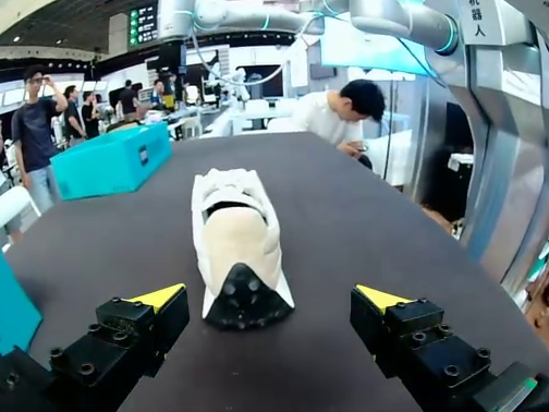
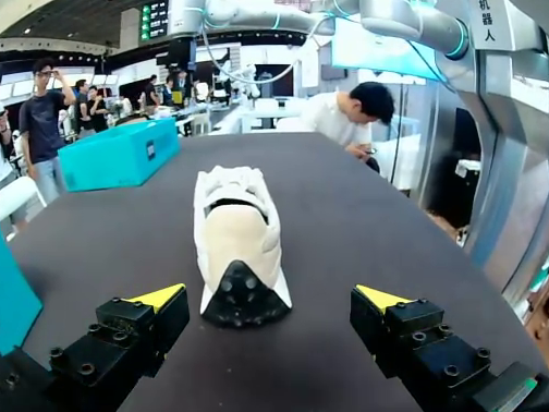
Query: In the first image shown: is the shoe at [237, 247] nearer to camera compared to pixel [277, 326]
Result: yes
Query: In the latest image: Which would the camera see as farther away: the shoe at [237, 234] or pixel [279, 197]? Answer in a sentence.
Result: Comparing how far the shoe at [237, 234] and pixel [279, 197] are from the camera, the farther is pixel [279, 197].
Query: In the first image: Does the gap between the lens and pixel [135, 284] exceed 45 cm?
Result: no
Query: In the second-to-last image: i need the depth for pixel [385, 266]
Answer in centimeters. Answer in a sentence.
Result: The distance from the camera to pixel [385, 266] is 27.7 cm.
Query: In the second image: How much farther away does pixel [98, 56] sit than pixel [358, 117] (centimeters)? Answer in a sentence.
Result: Pixel [98, 56] sits deeper in the scene than pixel [358, 117], by 344.4 cm.
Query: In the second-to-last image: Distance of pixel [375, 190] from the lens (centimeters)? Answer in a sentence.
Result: The range from the camera to pixel [375, 190] is 49.0 cm.
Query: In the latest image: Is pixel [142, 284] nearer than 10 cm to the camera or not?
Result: no
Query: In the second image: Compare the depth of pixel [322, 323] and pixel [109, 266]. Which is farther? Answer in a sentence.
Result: Between pixel [322, 323] and pixel [109, 266], the more distant from the lens is pixel [109, 266].
